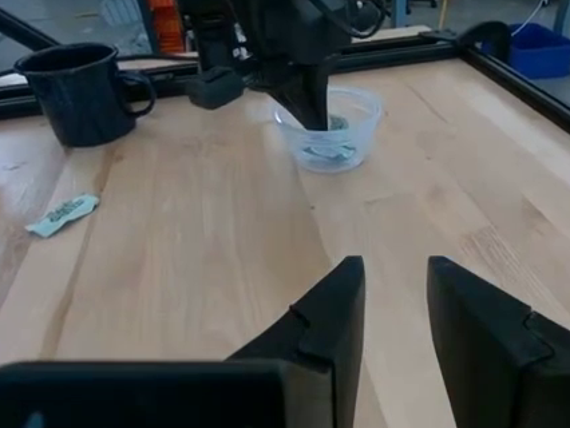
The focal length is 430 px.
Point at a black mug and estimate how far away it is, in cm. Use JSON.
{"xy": [74, 75], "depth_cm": 43.9}
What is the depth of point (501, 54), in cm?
68.0
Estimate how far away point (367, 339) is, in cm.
27.5
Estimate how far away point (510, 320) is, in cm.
7.1
